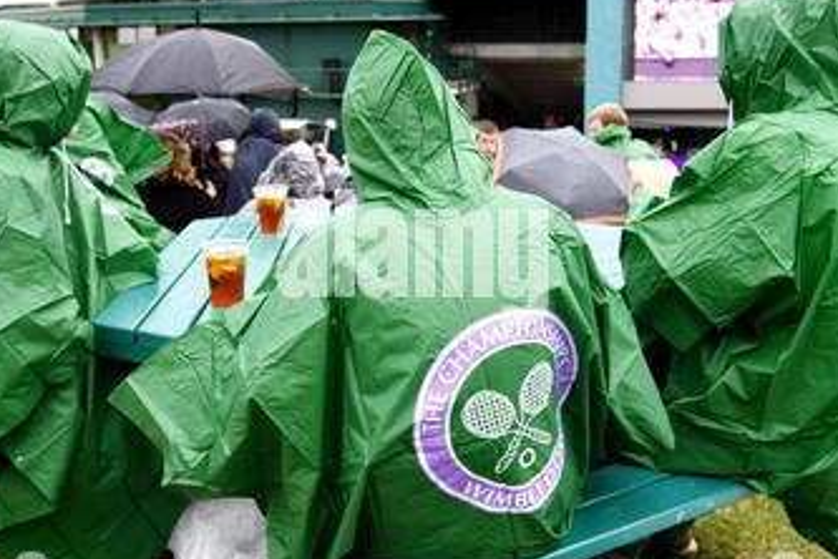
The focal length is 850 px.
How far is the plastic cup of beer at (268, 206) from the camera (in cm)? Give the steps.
Edges: (270, 184), (270, 235)
Physical size ≈ 19.7 cm
Size in the image = 235 - 184 = 51 px
Depth = focal length · physical size / size in the image = 850 · 19.7 / 51 = 328.3 cm
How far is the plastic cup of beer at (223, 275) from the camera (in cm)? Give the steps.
Edges: (225, 241), (225, 308)
Physical size ≈ 19.1 cm
Size in the image = 308 - 241 = 67 px
Depth = focal length · physical size / size in the image = 850 · 19.1 / 67 = 242.3 cm
